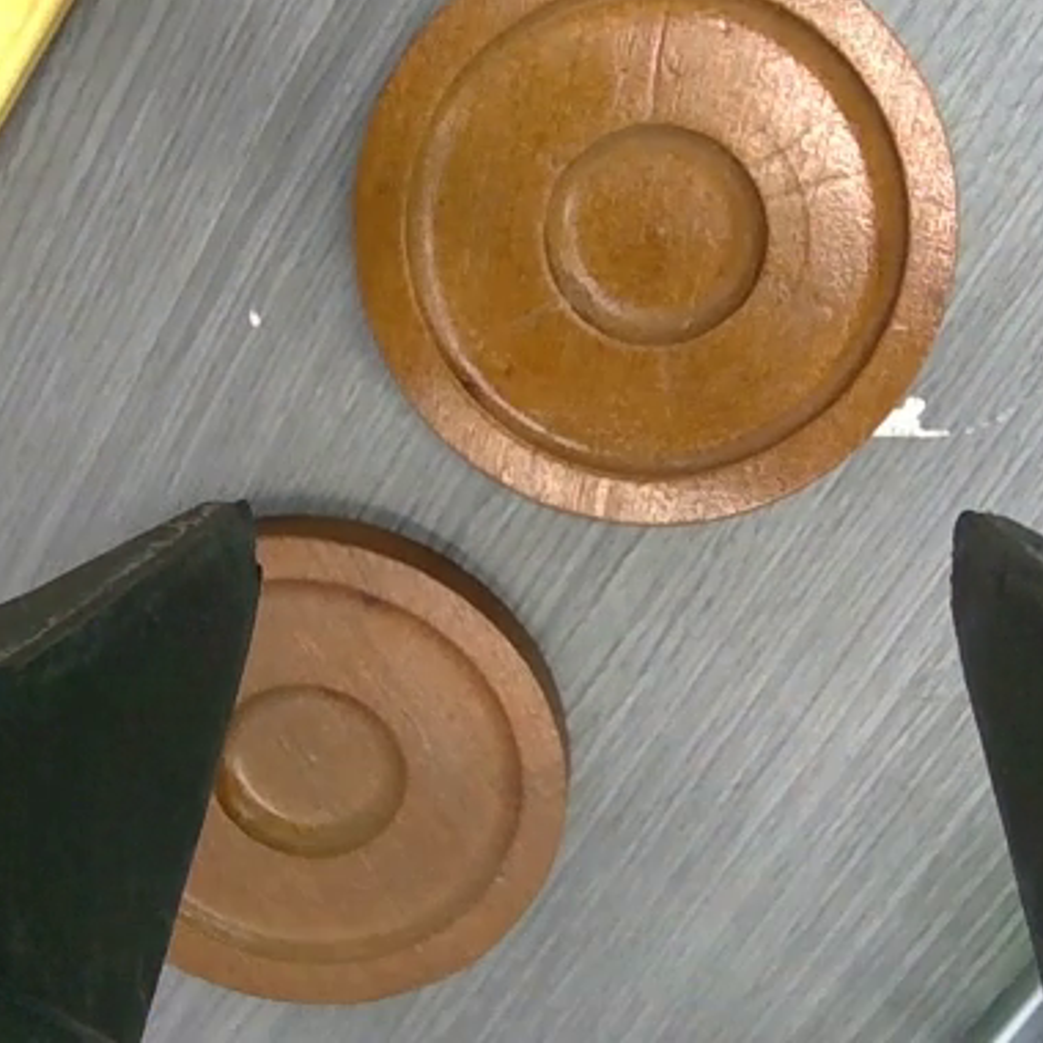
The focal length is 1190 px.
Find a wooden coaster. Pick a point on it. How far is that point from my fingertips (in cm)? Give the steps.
Where the fingertips would meet: at (599, 535), depth ≈ 14.9 cm
Wooden coaster: at (657, 179), depth ≈ 21.9 cm
Forward = object depth - fingertip depth = 21.9 - 14.9 = 7.0 cm
Right of the fingertips ≈ 1.0 cm
Down from the fingertips ≈ -5.7 cm
Distance = sqrt(forward^2 + right^2 + down^2) = sqrt(7.0^2 + 1.0^2 + (-5.7)^2) = 9.1 cm
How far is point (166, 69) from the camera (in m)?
0.219
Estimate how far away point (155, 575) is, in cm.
11.9
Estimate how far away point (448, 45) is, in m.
0.207
